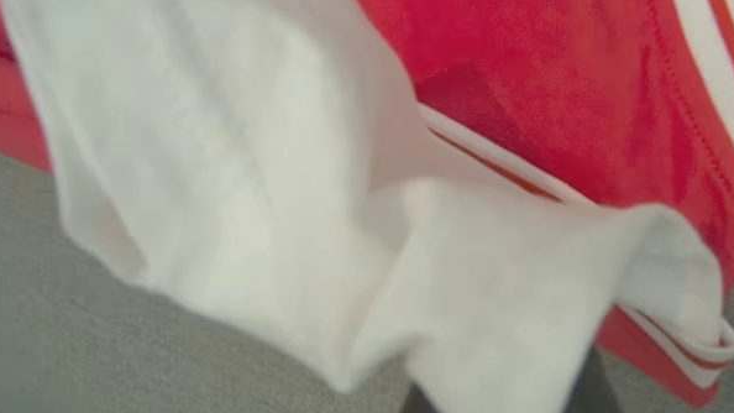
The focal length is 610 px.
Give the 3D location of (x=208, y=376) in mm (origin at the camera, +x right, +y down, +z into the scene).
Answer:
(-54, 59, 225)

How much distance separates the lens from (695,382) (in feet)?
0.44

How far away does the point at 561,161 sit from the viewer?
142mm

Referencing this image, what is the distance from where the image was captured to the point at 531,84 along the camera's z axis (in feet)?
0.48

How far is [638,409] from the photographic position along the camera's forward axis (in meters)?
0.14

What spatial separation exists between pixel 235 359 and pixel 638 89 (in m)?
0.16

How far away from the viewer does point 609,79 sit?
0.441ft

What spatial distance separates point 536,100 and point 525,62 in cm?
1.0

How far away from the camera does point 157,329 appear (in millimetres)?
236

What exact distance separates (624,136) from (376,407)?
109 millimetres

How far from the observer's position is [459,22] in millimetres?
156

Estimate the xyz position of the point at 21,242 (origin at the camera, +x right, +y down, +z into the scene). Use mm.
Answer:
(-145, 16, 288)

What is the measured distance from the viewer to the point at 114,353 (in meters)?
0.25

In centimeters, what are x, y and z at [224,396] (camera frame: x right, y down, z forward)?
(-4.9, 6.6, 22.3)

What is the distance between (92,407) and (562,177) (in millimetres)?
217

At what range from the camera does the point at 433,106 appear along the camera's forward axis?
16.2 centimetres
